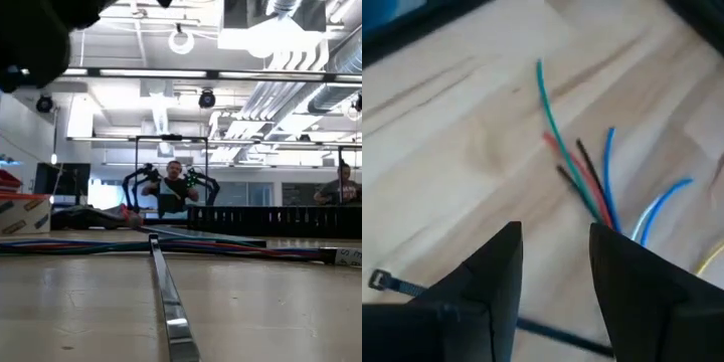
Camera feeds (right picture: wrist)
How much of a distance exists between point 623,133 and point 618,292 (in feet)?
0.486

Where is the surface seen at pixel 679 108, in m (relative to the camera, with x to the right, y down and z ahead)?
(0.097, -0.052, 0.237)

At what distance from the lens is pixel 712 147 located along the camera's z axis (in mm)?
233

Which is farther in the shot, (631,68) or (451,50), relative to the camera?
(631,68)

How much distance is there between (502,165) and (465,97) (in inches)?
1.80

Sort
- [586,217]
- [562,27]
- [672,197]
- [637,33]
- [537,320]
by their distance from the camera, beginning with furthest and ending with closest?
[637,33] → [562,27] → [672,197] → [586,217] → [537,320]

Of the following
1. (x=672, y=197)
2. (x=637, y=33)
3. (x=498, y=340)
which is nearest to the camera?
(x=498, y=340)

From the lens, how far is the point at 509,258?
0.075 meters

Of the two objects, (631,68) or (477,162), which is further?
(631,68)

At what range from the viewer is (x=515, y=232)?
0.302 feet

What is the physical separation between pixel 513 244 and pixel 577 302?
97 mm

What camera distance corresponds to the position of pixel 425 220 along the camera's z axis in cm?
15.5

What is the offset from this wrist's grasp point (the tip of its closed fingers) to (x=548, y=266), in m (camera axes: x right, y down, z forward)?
(-0.003, 0.025, 0.057)

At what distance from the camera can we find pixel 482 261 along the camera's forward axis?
72mm

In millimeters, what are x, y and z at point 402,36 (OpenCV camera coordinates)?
(-82, -84, 186)

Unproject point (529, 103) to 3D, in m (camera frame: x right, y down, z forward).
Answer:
(-0.008, -0.047, 0.198)

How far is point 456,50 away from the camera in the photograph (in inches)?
7.65

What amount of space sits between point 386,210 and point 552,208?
3.30 inches

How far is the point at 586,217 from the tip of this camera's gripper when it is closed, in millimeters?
76

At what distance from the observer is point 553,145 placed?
0.632 ft

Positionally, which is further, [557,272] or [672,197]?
[672,197]

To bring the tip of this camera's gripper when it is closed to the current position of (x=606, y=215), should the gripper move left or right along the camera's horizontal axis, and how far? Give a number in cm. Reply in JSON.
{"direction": "right", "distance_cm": 3.1}

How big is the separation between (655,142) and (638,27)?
100 mm

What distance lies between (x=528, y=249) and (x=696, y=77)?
0.627ft

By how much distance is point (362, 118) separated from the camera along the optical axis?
0.162m

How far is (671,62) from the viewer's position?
252 millimetres

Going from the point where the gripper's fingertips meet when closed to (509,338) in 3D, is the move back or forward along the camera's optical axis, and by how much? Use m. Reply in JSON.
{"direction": "back", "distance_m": 0.033}
